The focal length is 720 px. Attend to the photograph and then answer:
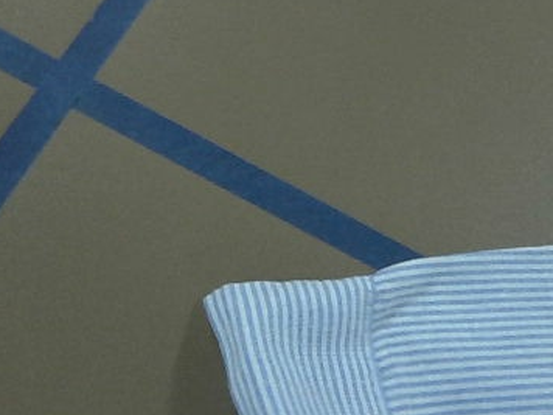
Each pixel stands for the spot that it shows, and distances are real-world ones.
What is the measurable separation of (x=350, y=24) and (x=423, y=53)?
2.4cm

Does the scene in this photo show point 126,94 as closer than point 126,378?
No

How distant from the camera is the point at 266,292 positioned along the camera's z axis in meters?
0.174

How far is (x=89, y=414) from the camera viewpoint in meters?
0.167

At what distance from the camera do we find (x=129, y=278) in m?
0.178

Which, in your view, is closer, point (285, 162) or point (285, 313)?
point (285, 313)

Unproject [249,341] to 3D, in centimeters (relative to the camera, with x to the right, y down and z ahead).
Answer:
(-0.6, 3.1, 16.9)

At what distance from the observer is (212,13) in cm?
20.4

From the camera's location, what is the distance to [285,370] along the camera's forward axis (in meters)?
0.168

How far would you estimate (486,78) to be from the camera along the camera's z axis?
21.7cm

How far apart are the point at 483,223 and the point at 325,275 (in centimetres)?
5.0

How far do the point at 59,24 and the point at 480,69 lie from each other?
123mm

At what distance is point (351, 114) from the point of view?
0.668 feet

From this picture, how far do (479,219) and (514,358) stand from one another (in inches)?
1.54

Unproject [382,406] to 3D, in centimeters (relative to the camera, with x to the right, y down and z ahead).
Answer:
(2.5, 4.7, 17.4)

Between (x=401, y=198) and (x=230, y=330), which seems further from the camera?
(x=401, y=198)

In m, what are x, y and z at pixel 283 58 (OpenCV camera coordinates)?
(0.002, -0.043, 0.205)

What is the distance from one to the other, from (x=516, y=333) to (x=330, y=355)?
2.05 inches

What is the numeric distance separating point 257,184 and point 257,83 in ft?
0.098

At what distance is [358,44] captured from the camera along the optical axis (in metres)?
0.211

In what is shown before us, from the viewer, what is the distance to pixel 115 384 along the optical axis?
0.559 ft
